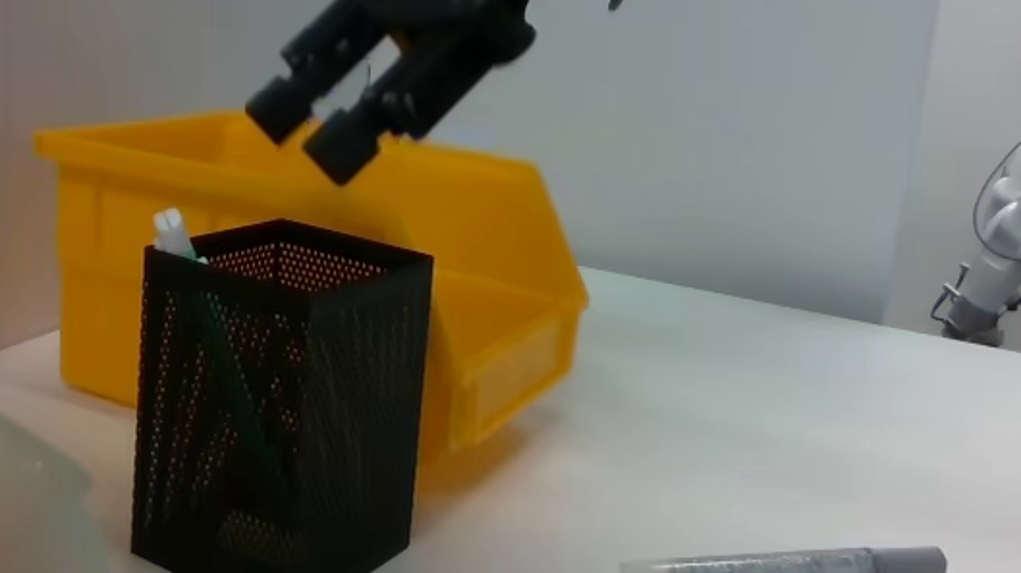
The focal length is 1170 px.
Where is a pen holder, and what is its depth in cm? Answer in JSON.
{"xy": [282, 361], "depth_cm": 35.9}
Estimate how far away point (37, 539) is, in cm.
32.8
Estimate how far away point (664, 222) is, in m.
0.851
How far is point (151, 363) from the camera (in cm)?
38.8
